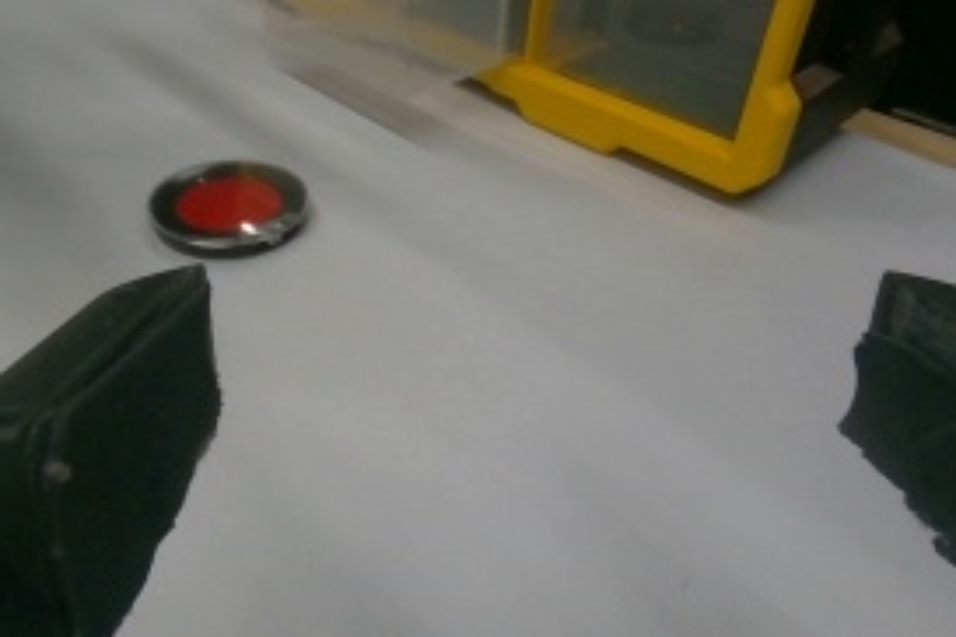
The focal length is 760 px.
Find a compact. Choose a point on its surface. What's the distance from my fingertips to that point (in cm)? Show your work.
Where the fingertips would meet: pixel (517, 309), depth ≈ 11.2 cm
Compact: pixel (229, 208), depth ≈ 29.7 cm
Forward = object depth - fingertip depth = 29.7 - 11.2 = 18.5 cm
Right of the fingertips ≈ -9.8 cm
Down from the fingertips ≈ -2.9 cm
Total distance = sqrt(forward^2 + right^2 + down^2) = sqrt(18.5^2 + (-9.8)^2 + (-2.9)^2) = 21.1 cm
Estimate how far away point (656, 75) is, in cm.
34.8
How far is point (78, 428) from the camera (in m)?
0.067
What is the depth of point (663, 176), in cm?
35.8
